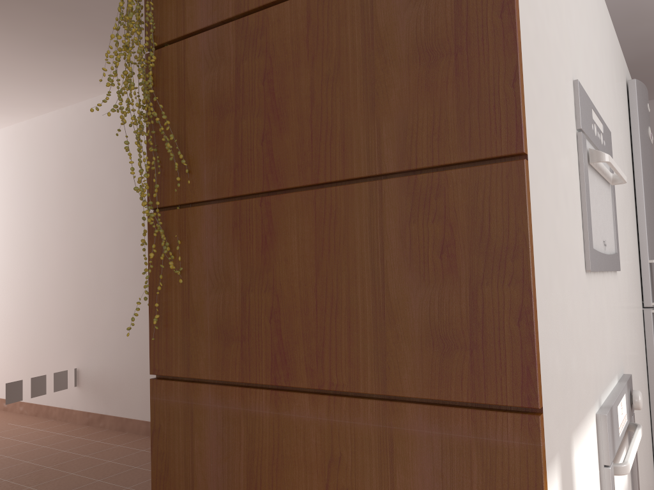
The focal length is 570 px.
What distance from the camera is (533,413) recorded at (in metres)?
0.88

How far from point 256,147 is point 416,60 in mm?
384

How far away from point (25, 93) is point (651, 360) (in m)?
4.39

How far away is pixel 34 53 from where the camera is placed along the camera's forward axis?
3533mm

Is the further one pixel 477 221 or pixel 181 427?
pixel 181 427

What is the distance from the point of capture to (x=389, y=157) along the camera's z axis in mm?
1027

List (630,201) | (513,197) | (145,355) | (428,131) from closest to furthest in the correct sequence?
(513,197), (428,131), (630,201), (145,355)

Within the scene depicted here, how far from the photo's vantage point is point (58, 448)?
3663mm

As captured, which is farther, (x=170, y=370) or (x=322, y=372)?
(x=170, y=370)

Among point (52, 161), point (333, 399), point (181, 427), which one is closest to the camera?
point (333, 399)

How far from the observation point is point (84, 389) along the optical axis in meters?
4.30

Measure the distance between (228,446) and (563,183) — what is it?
89cm

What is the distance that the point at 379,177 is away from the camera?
1.06m

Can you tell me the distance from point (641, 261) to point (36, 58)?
3658mm

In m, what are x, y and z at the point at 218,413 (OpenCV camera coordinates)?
(-0.24, 0.37, 1.23)

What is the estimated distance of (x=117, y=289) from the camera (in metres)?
4.13

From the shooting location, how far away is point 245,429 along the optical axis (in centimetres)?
119

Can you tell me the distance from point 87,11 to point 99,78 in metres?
1.01

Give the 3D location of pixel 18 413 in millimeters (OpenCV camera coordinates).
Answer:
(-2590, 1420, 4760)

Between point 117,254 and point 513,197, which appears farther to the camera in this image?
point 117,254

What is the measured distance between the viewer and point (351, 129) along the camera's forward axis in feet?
3.52

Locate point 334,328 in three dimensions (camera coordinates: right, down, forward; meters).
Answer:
(0.01, 0.16, 1.08)

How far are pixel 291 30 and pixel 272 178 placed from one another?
0.31 meters
